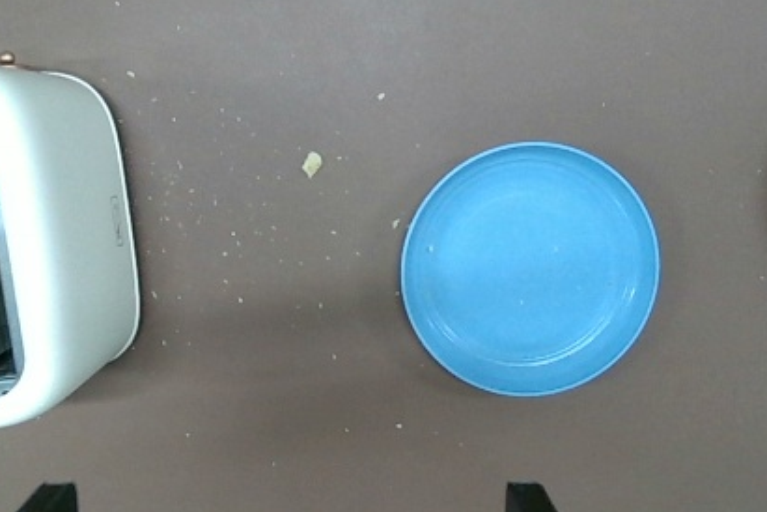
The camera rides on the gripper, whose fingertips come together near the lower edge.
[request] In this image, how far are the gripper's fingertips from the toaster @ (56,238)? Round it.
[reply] 32 centimeters
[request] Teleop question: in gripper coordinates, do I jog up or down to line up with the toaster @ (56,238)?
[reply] up
